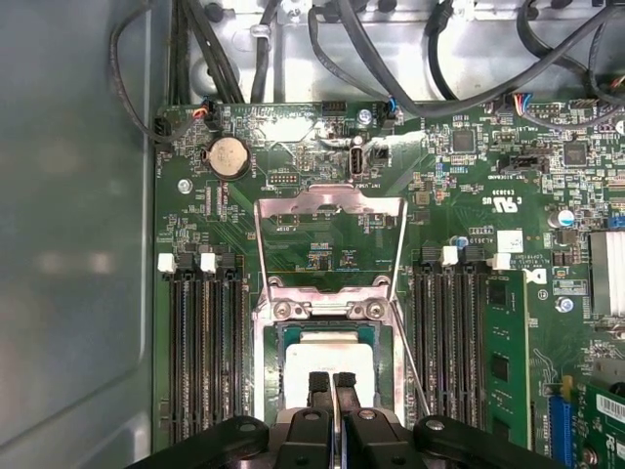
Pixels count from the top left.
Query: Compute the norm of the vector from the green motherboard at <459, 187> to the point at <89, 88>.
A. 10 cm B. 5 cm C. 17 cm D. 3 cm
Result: C.
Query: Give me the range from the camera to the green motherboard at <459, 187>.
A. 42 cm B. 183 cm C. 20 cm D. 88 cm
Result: C.
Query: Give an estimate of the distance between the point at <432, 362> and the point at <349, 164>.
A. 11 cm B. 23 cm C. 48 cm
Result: A.
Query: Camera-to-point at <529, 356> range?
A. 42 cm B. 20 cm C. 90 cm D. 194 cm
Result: B.
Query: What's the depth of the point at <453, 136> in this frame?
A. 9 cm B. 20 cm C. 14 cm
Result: B.
